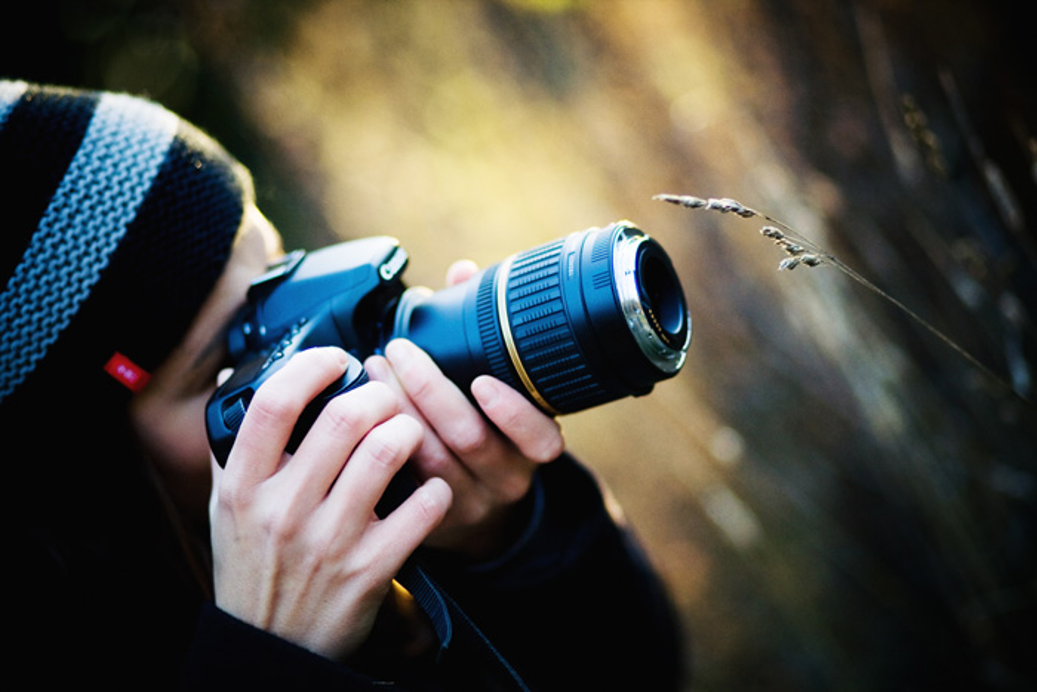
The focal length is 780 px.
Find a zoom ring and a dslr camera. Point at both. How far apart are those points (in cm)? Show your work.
Zoom ring: pixel (548, 332), depth ≈ 35.1 cm
Dslr camera: pixel (473, 323), depth ≈ 37.2 cm
Difference in the image plane ≈ 3.5 cm
Depth difference = 37.2 − 35.1 = 2.1 cm
Total distance = √(difference in the image plane² + depth difference²) = √(3.5² + 2.1²) = 4.1 cm
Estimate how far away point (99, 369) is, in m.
0.358
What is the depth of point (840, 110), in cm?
51.1
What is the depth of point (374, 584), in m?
0.316
